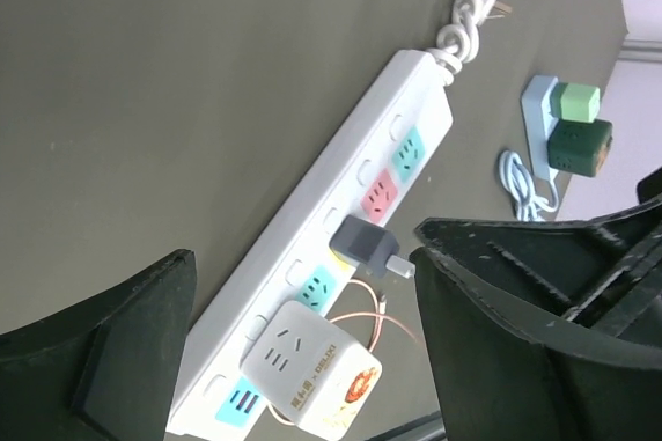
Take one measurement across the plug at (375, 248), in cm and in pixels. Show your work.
Actual size ≈ 2.9 cm
Opposite edges: (366, 270), (385, 229)
Apparent size = √((385 − 366)² + (270 − 229)²) = 45 px
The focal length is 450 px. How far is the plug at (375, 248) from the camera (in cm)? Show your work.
Distance = focal length × actual size ÷ apparent size = 450 × 2.9 ÷ 45 = 29.0 cm
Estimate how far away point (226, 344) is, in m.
0.258
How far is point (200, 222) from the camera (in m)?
0.261
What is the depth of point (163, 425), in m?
0.118
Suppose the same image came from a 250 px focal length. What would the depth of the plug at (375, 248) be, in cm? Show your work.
Distance = focal length × actual size ÷ apparent size = 250 × 2.9 ÷ 45 = 16.1 cm
